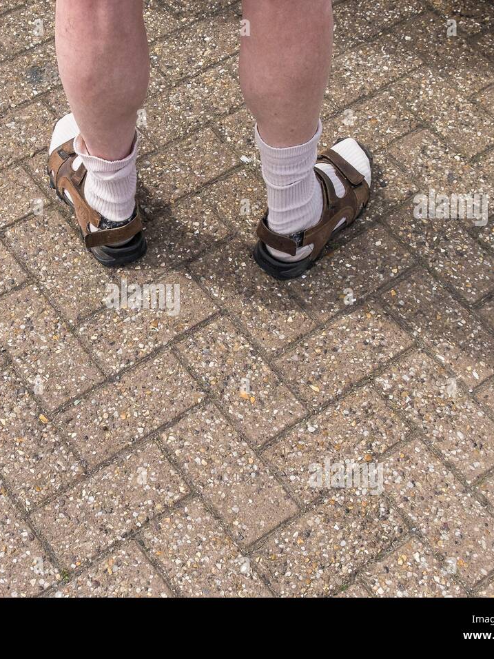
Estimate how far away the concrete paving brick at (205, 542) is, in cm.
235.0
